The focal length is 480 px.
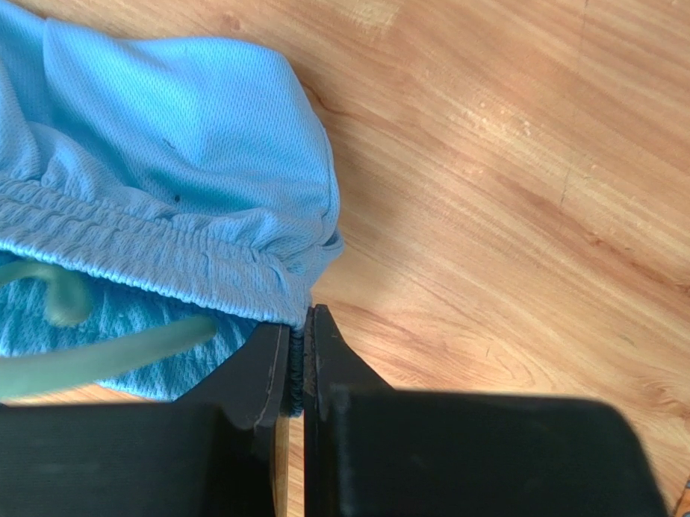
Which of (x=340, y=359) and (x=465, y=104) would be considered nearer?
(x=340, y=359)

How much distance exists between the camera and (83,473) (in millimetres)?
30

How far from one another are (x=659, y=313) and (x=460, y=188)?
12.2 centimetres

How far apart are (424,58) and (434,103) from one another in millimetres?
21

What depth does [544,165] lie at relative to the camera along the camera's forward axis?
0.241m

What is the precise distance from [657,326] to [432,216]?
0.427 feet

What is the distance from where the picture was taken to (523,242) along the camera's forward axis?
0.251 meters

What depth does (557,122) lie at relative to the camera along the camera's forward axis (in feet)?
0.772

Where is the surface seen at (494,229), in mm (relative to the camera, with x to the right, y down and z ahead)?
(74, -15, 249)

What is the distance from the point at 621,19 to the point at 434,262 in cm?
13.6

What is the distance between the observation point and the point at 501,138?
23.7 cm

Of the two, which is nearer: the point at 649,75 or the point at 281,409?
the point at 281,409

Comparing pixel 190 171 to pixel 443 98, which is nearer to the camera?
pixel 190 171

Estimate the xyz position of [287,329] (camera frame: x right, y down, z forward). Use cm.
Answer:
(-1.4, 1.8, 11.9)

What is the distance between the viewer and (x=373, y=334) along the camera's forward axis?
264 millimetres

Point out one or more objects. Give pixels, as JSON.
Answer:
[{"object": "shorts", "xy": [83, 170]}]

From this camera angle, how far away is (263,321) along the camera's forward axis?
12.3 centimetres

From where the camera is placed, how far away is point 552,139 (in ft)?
0.779
